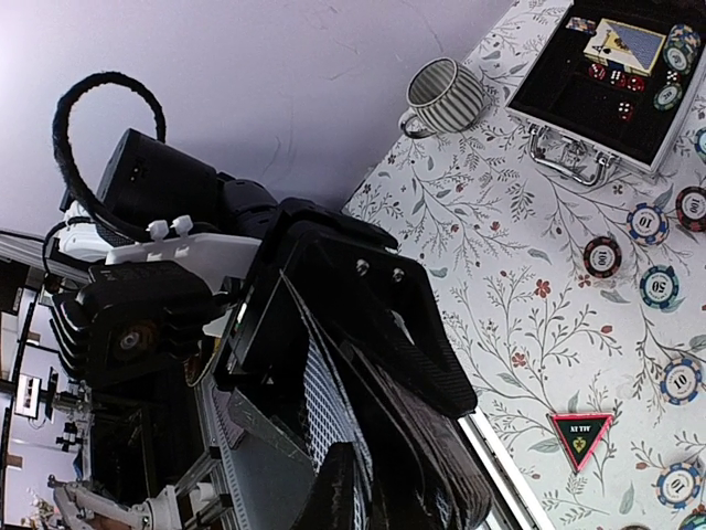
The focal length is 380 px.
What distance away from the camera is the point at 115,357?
9.7 cm

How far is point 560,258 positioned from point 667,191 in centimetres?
13.6

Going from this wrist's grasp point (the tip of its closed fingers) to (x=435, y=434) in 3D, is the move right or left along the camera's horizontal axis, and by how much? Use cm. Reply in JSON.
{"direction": "right", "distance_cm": 2.1}

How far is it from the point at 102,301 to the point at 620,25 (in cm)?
53.9

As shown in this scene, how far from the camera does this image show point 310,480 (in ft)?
1.638

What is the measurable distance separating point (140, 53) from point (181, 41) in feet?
0.208

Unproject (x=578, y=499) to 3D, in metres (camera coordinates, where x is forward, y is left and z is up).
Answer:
(0.256, -0.205, -0.217)

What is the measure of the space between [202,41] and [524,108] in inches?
17.58

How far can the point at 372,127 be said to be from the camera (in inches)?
24.82

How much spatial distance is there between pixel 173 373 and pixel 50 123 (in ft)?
11.177

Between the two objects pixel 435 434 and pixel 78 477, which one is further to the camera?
pixel 78 477

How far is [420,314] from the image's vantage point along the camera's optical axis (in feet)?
0.493

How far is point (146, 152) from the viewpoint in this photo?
0.555 feet

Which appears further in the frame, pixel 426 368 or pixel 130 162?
pixel 130 162

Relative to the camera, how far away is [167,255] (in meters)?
0.126

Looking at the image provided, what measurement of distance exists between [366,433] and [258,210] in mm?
144

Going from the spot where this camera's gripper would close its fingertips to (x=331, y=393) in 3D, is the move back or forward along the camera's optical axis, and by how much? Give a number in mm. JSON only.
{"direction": "forward", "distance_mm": 21}

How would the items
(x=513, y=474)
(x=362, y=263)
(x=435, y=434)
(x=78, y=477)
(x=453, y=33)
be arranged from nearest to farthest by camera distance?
1. (x=435, y=434)
2. (x=362, y=263)
3. (x=513, y=474)
4. (x=453, y=33)
5. (x=78, y=477)

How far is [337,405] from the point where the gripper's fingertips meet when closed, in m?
0.021

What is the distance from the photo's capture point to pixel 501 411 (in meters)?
0.346

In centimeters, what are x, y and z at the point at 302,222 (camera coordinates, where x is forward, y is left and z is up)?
(14.0, 2.0, 1.5)

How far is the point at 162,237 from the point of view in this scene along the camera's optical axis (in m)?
0.122

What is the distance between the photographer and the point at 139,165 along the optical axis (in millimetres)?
166

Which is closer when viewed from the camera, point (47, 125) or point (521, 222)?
point (521, 222)

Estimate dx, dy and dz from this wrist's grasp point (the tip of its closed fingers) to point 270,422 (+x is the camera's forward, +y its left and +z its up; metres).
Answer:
(0.048, 0.036, -0.012)

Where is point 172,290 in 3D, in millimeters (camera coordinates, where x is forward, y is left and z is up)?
(109, 58, -9)

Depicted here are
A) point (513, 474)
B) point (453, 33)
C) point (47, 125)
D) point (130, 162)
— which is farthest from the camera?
point (453, 33)
